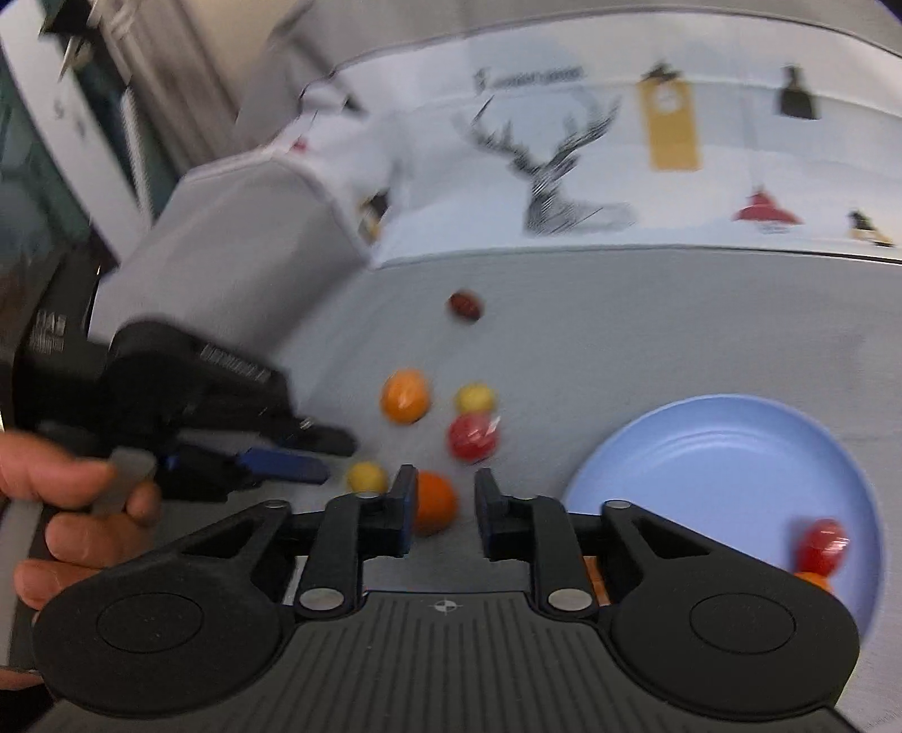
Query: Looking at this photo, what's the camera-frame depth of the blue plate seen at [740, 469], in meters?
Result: 0.201
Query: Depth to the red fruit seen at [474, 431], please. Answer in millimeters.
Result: 264
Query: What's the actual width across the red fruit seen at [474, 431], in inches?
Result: 1.3
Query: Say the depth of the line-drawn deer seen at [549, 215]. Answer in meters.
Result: 0.433
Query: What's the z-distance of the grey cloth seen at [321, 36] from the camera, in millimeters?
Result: 417
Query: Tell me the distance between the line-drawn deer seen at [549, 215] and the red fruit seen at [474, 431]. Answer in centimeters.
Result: 28.9
